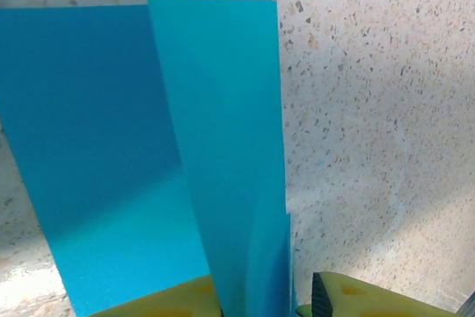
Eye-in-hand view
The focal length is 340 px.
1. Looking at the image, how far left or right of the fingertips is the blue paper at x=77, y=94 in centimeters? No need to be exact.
My estimate is 6 centimeters left.
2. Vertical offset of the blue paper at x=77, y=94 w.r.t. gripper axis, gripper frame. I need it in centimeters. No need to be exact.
5 centimeters up in the tool frame.
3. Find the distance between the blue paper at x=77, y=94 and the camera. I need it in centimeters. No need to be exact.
I'd estimate 9 centimeters.
